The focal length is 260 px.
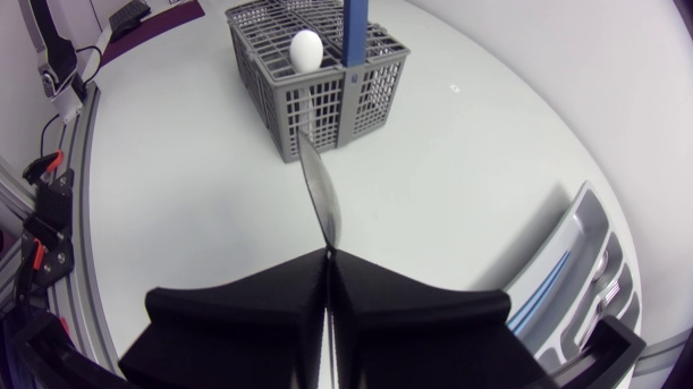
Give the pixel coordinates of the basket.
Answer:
(332, 91)

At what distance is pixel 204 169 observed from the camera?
0.908 ft

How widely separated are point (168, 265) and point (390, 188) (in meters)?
0.26

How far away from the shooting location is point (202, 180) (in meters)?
0.27

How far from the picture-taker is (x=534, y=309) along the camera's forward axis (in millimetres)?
226

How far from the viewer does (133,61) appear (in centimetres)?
39.0

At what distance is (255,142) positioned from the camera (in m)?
0.30

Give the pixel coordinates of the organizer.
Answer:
[585, 267]

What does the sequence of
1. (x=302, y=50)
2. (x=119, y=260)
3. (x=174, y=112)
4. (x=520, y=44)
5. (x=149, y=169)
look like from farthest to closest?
(x=520, y=44) > (x=174, y=112) > (x=149, y=169) > (x=119, y=260) > (x=302, y=50)

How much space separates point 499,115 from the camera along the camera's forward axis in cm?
38.8

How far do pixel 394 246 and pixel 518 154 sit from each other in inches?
10.72

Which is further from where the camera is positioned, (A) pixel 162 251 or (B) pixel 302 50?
(A) pixel 162 251

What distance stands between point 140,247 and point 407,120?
0.38 metres

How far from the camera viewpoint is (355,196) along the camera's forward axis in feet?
0.92

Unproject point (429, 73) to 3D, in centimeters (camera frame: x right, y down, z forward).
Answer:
(15.4, -22.0, 41.8)

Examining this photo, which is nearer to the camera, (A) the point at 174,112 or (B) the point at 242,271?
(B) the point at 242,271

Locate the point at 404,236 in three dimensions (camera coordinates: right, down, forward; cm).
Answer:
(6.1, 4.4, 26.4)

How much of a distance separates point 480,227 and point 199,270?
315mm

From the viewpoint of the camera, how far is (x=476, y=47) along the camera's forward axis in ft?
1.71
